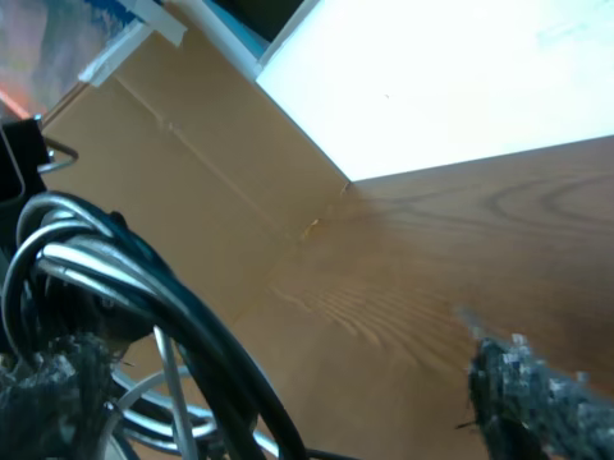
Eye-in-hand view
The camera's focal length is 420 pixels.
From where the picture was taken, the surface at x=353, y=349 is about 56.6 centimeters away.
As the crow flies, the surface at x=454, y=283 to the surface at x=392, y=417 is 17.8 centimeters.
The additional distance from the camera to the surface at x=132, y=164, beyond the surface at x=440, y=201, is 21.0 centimeters.
